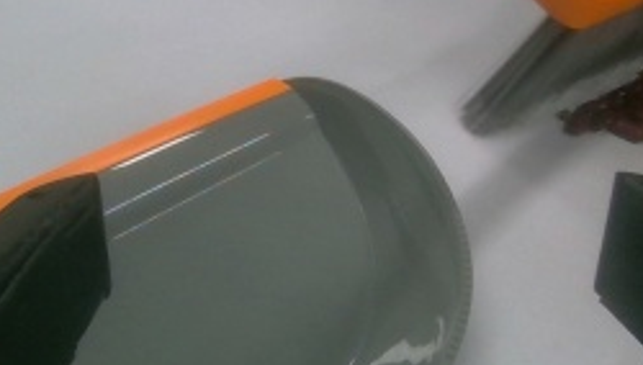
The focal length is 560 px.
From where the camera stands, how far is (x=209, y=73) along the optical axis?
0.839 feet

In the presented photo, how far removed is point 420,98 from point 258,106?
7.5 cm

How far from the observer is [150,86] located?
0.247 meters

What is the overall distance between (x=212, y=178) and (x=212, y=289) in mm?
47

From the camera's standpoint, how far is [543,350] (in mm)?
180

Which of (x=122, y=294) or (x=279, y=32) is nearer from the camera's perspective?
(x=122, y=294)

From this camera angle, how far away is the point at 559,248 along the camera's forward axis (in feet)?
0.679

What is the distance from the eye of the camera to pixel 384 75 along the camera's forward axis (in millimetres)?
267

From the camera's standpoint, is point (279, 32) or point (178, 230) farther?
point (279, 32)

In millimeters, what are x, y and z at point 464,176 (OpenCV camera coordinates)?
(57, -3, 227)

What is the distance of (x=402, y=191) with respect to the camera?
0.196 m

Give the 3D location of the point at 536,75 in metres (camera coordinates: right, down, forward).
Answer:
(0.090, -0.045, 0.238)

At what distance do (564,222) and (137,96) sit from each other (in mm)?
183

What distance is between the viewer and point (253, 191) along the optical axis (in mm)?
210

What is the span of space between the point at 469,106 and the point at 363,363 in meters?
0.135

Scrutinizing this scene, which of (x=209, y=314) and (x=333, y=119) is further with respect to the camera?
(x=333, y=119)

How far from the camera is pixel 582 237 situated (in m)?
0.212

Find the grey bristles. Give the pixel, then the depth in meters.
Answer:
(561, 68), 0.237 meters
